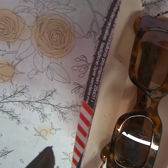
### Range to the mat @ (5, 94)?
15.7 cm, roughly.

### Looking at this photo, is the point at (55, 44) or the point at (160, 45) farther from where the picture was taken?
The point at (55, 44) is deeper.

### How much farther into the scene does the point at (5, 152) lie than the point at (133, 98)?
by 2.9 cm

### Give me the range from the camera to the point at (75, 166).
It's roughly 11.6 cm from the lens.

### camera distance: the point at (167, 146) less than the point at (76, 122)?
yes

